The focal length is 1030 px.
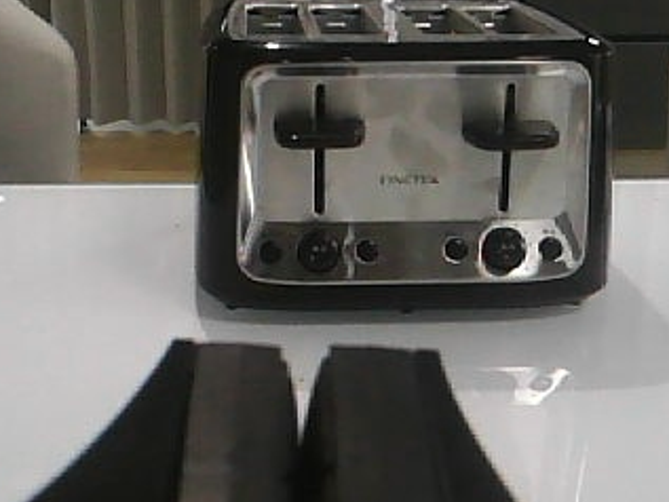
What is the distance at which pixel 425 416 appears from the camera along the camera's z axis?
104 millimetres

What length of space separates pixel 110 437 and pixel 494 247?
0.558 metres

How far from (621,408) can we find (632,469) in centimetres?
6.2

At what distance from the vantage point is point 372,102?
61.7 cm

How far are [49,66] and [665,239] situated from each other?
1.117 m

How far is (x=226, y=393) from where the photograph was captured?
0.350 ft

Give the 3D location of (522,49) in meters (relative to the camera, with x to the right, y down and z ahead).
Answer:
(0.111, -0.119, 0.607)

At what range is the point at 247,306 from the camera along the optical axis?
66.1 centimetres

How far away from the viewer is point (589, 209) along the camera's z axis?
2.091ft

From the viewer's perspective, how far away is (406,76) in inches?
24.06

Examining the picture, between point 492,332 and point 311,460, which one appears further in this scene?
point 492,332

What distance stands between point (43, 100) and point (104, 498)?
1625 mm

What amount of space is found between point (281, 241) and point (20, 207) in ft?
1.066

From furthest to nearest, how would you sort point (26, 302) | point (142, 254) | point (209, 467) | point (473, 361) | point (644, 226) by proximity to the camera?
point (644, 226) → point (142, 254) → point (26, 302) → point (473, 361) → point (209, 467)

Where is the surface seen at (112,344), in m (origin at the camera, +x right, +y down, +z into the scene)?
(-0.133, 0.056, 0.620)

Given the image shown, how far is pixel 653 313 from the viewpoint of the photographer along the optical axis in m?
0.669

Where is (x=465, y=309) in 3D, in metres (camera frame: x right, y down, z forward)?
(0.082, 0.036, 0.657)

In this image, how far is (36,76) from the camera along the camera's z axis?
1613mm

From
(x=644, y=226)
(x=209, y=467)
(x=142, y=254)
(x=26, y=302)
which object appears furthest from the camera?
(x=644, y=226)

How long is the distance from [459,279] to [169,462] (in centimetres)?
55.8

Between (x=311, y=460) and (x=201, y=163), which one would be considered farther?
(x=201, y=163)

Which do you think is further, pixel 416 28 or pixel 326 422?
pixel 416 28

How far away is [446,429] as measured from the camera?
102mm
